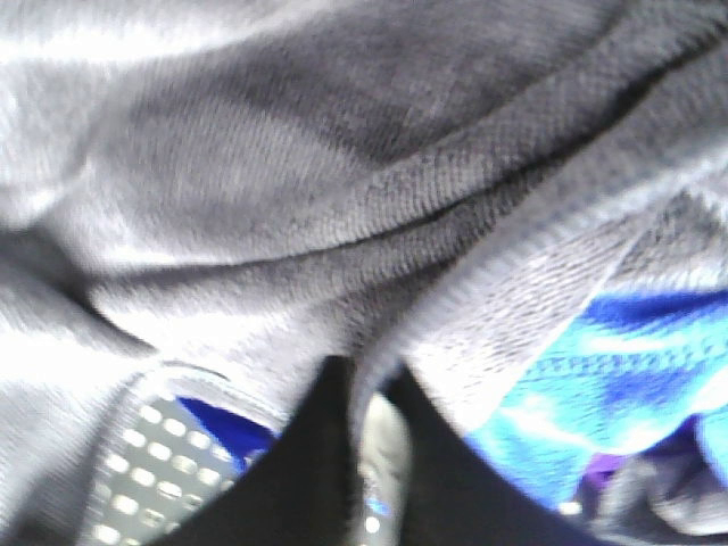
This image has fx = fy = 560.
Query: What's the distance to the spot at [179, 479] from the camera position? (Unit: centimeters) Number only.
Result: 20.4
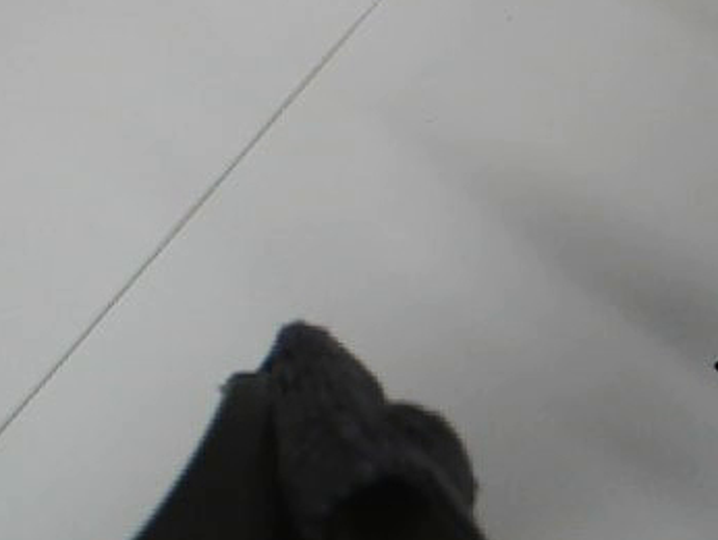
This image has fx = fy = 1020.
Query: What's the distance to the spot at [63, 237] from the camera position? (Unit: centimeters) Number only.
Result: 69.5
